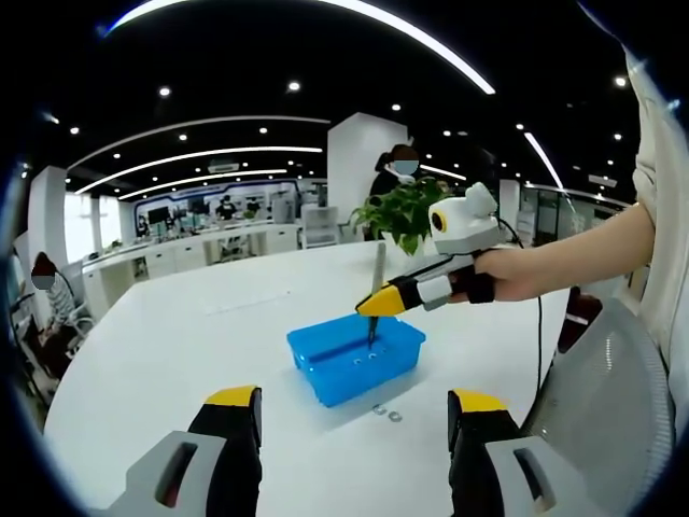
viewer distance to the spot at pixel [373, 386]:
28 cm
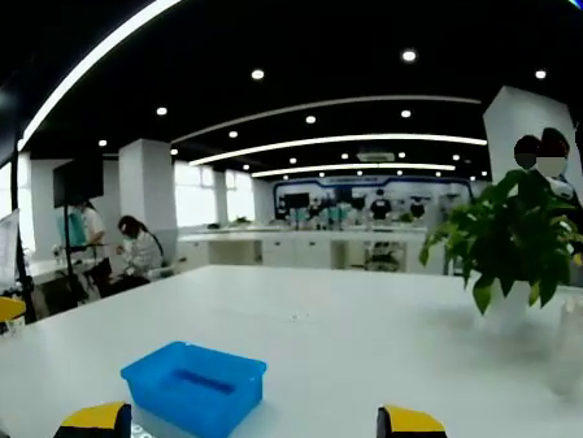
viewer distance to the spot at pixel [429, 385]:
31 cm
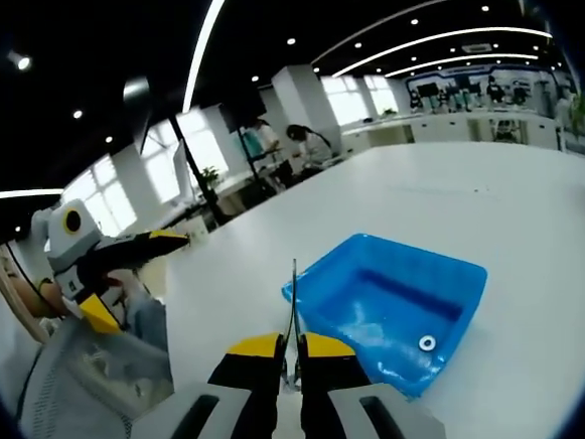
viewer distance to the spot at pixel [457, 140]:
173 cm
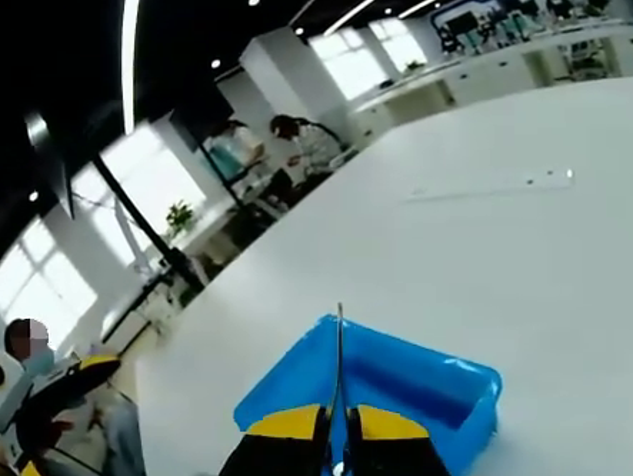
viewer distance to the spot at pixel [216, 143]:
179 cm
